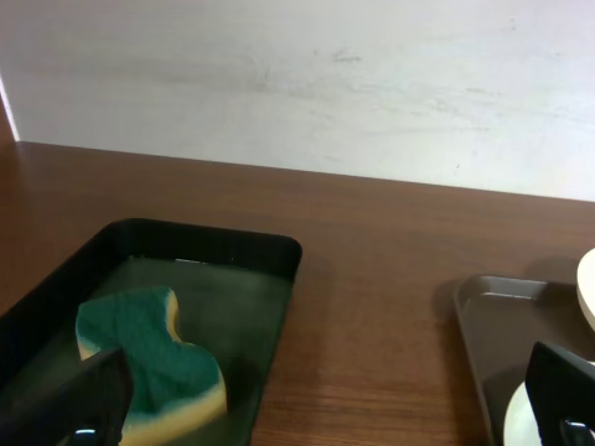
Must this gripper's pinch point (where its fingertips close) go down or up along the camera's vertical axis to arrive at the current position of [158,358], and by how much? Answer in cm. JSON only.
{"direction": "down", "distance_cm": 5.3}

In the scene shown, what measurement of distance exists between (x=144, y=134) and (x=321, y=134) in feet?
0.896

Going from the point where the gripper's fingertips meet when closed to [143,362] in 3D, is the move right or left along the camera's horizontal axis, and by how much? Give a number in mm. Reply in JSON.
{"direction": "left", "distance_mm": 105}

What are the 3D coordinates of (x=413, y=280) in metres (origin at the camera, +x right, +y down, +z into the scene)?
(0.115, 0.057, 0.392)

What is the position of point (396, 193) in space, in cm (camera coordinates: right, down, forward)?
(14.0, -4.1, 55.9)

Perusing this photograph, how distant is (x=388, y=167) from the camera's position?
60.0cm

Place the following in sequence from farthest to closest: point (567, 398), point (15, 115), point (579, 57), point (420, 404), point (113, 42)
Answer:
point (15, 115)
point (113, 42)
point (579, 57)
point (420, 404)
point (567, 398)

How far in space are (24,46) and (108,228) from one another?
15.30 inches

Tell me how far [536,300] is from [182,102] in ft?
1.714

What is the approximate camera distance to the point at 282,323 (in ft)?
1.095

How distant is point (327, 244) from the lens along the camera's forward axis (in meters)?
0.441

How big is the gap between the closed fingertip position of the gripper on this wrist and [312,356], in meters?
0.227

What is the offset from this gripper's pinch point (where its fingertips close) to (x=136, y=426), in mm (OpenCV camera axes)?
(-97, 80, 137)

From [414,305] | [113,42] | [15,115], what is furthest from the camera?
[15,115]

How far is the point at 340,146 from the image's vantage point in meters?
0.596

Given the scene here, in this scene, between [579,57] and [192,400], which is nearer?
[192,400]

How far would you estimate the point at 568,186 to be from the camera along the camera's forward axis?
0.568 metres

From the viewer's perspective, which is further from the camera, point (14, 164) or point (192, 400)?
point (14, 164)

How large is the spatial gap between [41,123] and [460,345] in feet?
2.220

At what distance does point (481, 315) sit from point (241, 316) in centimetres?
21.5

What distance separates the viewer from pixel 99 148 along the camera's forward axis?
25.99 inches

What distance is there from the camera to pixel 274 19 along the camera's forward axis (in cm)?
52.2

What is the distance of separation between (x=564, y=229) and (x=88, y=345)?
53.2cm

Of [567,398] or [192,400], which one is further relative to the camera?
[192,400]

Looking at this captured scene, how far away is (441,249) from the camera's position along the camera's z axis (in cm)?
44.1

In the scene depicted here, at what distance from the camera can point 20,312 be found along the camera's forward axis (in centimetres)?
30.2

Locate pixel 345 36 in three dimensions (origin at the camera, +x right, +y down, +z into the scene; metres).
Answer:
(0.062, -0.242, 0.518)
